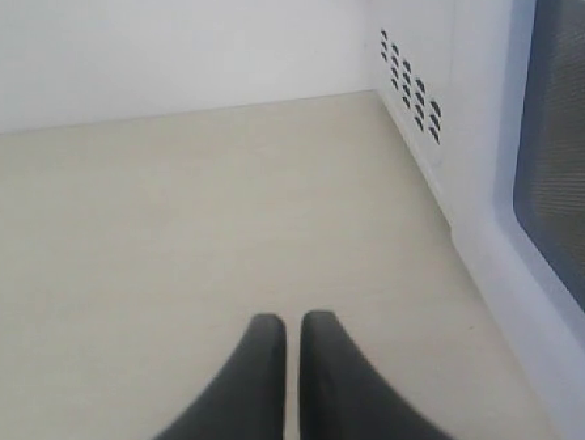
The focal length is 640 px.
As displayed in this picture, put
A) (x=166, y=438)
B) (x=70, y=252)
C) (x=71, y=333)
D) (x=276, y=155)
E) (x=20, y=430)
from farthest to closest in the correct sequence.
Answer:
(x=276, y=155) → (x=70, y=252) → (x=71, y=333) → (x=20, y=430) → (x=166, y=438)

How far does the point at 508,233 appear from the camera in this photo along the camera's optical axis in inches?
13.99

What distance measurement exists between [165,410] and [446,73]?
25.8cm

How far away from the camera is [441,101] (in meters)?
0.42

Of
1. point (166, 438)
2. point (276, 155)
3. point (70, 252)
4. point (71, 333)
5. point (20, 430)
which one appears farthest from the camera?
point (276, 155)

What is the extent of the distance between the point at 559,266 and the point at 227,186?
0.945 feet

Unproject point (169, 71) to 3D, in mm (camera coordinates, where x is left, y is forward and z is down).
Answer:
(118, 617, -143)

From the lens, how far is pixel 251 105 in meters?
0.65

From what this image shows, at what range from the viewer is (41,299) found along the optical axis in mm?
429

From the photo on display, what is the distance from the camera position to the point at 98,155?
59.5 centimetres

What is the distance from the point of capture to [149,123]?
643 mm

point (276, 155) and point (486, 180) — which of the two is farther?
point (276, 155)

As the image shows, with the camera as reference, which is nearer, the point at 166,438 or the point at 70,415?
the point at 166,438

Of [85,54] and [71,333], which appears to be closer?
[71,333]

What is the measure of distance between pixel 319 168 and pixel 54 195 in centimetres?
22.3

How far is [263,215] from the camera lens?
49.3cm

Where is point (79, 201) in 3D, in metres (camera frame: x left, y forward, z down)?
(0.175, 0.530, -0.016)

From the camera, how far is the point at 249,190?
1.721 ft

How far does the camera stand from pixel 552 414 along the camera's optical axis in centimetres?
32.3

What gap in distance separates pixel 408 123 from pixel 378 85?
0.12m

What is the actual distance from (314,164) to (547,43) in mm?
276

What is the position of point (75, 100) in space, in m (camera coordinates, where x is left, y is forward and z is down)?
(0.210, 0.624, -0.116)
